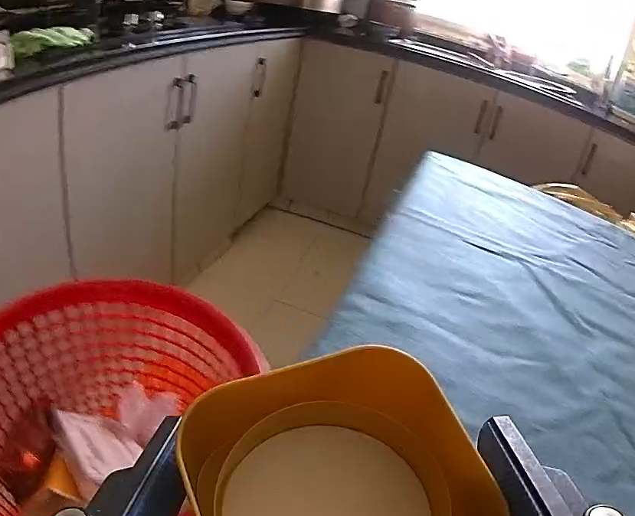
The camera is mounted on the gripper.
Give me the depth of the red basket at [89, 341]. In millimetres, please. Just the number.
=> 322
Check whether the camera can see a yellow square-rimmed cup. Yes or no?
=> yes
